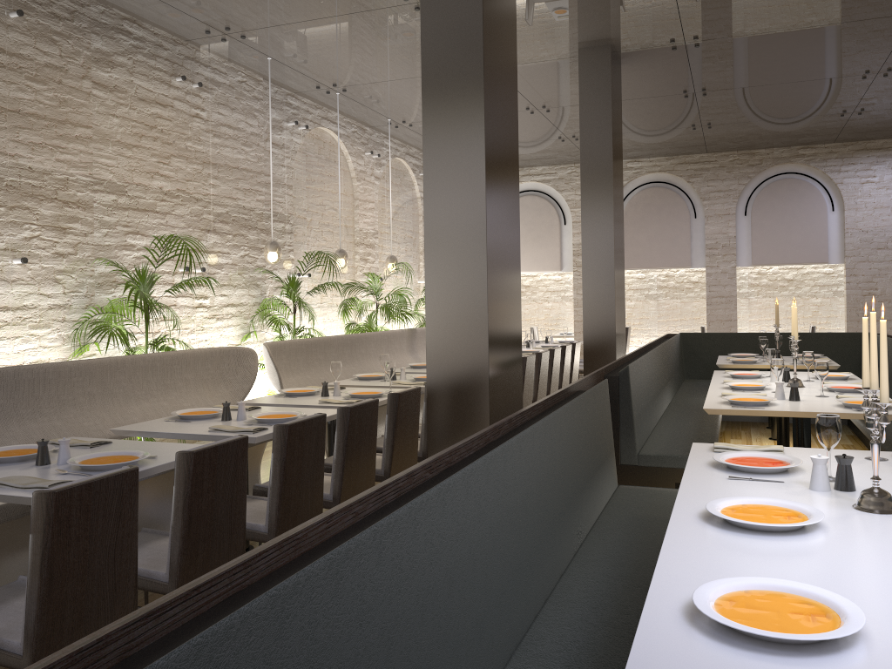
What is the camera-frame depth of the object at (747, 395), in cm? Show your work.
Edges: (721, 394), (768, 395)
Actual size across the view ≈ 31.2 cm
Apparent size = √((768 − 721)² + (395 − 394)²) = 47 px
Focal length ≈ 770 px
Distance = focal length × actual size / apparent size = 770 × 31.2 / 47 = 511.1 cm
